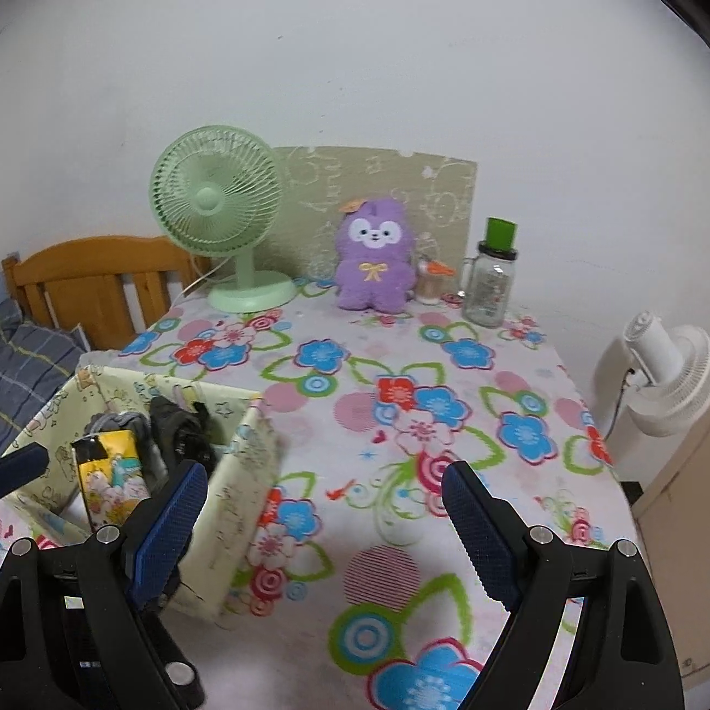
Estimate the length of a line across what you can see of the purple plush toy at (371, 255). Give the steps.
Actual size ≈ 12.4 cm
Opposite edges: (339, 255), (410, 255)
Size in pixels = 410 − 339 = 71 px
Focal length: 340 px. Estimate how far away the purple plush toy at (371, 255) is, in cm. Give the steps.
Depth = focal length × actual size / size in pixels = 340 × 12.4 / 71 = 59.4 cm
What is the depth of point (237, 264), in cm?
58.7
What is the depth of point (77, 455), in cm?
18.5
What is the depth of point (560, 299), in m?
0.606
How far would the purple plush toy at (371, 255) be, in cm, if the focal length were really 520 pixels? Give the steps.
Depth = focal length × actual size / size in pixels = 520 × 12.4 / 71 = 90.8 cm
